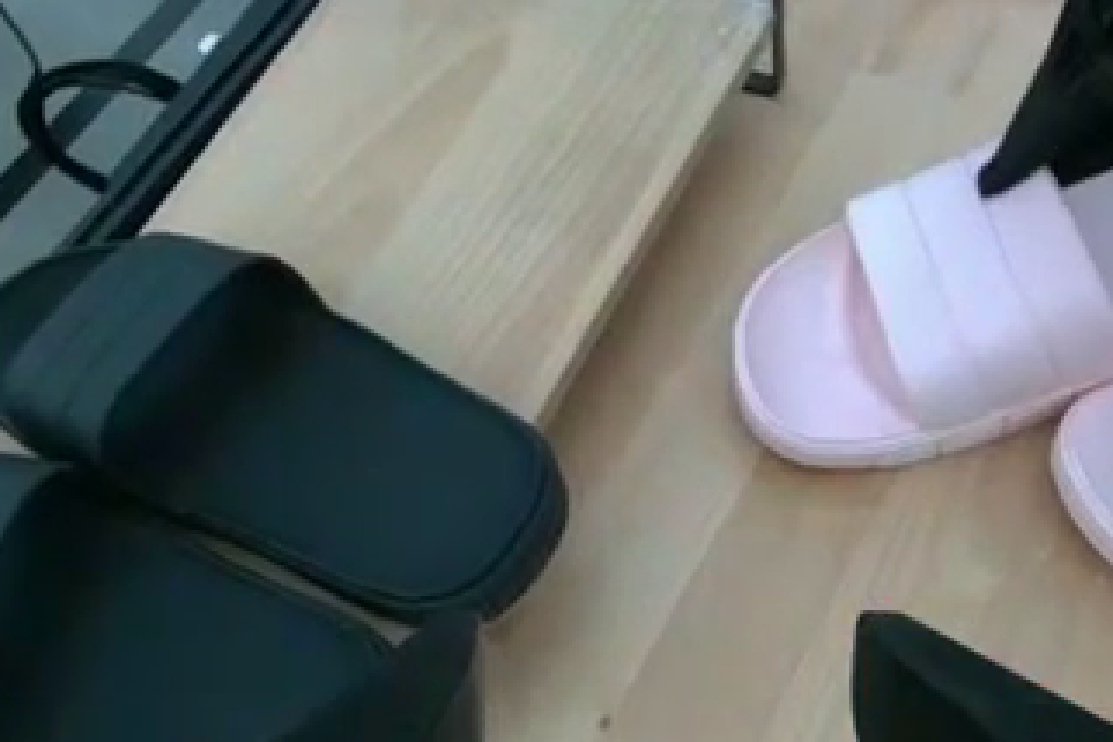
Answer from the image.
The gripper's maximum opening is 4 cm. Is the black slides narrow enough to go between the fingers? Yes or no?
no

From the camera's view, to reach the black slides, which way must the shelf board seen at (455,133) travel horizontally?
left

Image-space vertical direction of the black slides relative to the shelf board seen at (455,133): up or down?
down

